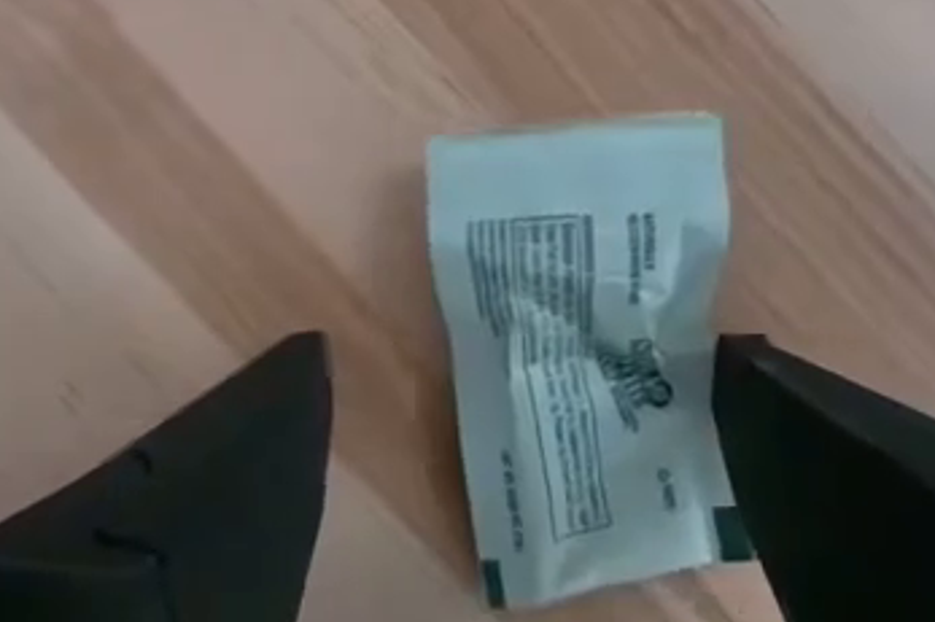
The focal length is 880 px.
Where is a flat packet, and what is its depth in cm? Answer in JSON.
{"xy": [586, 356], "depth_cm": 9.8}
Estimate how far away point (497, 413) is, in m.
0.098
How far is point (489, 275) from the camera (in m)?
0.096
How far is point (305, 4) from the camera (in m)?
0.097
